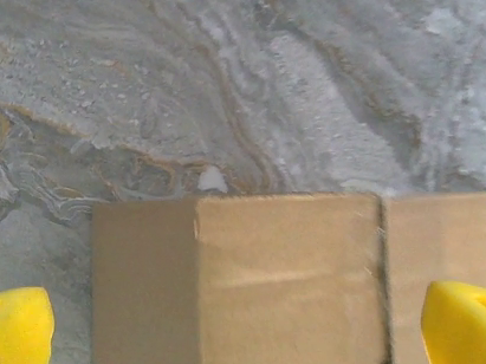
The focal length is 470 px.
How much further along its pointing direction must the tool tip go to reach the level of the box at column 241, row 306?
Approx. 3.1cm
Sideways distance, fingertips to the box at column 241, row 306?
0.2cm to the right
